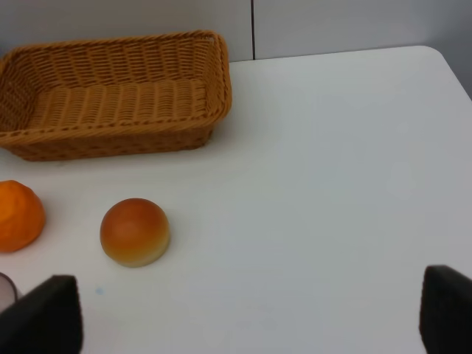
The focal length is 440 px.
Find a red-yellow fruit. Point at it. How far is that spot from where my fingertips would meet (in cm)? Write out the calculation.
Where the fingertips would meet: at (251, 294), depth ≈ 12.0 cm
Red-yellow fruit: at (134, 231), depth ≈ 40.5 cm
Ahead = object depth − fingertip depth = 40.5 − 12.0 = 28.5 cm
Right of the fingertips ≈ -9.5 cm
Down from the fingertips ≈ 1.6 cm
Distance = √(ahead² + right² + down²) = √(28.5² + (-9.5)² + 1.6²) = 30.1 cm
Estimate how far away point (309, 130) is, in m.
0.554
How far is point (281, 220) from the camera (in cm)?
46.0
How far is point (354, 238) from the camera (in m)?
0.439
